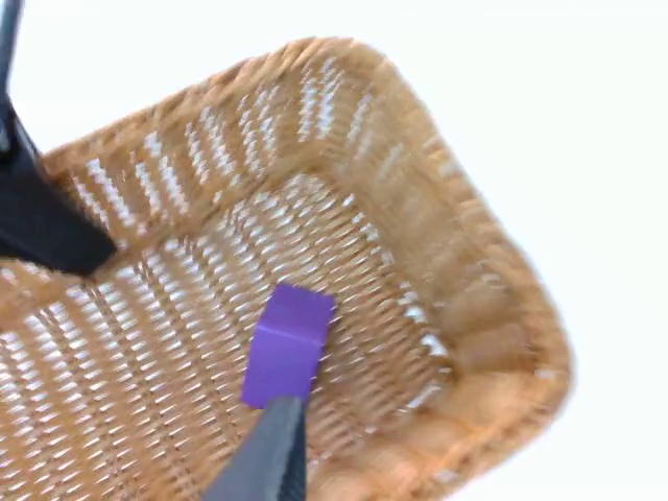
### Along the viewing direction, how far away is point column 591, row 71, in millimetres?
502 mm.

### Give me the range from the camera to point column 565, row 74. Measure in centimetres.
50.0 cm.

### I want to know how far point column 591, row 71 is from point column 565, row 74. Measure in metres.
0.021 m.

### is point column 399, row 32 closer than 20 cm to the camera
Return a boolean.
False

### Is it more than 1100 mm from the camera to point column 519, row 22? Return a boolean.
False

